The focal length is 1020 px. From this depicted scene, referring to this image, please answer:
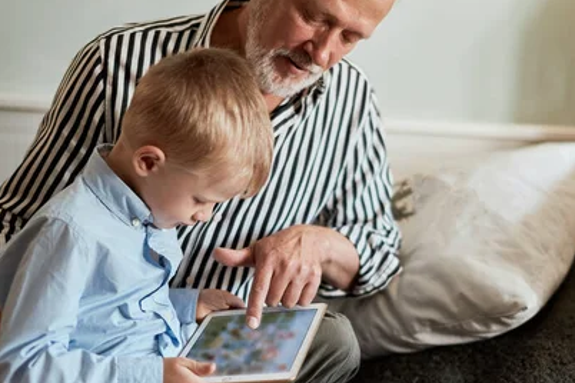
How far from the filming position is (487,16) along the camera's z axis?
7.29 feet

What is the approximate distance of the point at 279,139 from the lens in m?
1.70

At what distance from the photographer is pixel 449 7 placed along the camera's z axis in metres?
2.22

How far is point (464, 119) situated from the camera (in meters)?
2.28

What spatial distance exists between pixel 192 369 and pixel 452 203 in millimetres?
805

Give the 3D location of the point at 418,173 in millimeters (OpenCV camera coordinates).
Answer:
(279, -38, 2178)

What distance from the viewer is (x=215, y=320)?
1.47 m

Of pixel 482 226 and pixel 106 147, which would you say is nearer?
pixel 106 147

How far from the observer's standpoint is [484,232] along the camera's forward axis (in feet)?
6.04

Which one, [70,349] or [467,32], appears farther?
[467,32]

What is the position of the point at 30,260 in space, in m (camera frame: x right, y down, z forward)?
(-0.31, 0.08, 1.22)

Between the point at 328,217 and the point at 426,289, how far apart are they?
217 mm

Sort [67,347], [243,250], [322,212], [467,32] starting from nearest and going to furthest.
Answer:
[67,347] < [243,250] < [322,212] < [467,32]

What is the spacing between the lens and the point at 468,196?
6.38 feet

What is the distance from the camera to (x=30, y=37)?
2.30 meters

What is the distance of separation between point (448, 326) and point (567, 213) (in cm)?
39

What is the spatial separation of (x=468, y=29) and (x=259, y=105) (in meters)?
1.06

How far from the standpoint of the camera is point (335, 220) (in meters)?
1.80

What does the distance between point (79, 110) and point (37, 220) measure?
15.1 inches

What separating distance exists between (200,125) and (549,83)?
1.23m

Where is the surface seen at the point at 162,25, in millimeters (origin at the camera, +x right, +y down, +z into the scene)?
(-207, -276, 1704)

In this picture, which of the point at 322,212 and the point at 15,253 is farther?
the point at 322,212

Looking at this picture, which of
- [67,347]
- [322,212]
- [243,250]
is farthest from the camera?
[322,212]
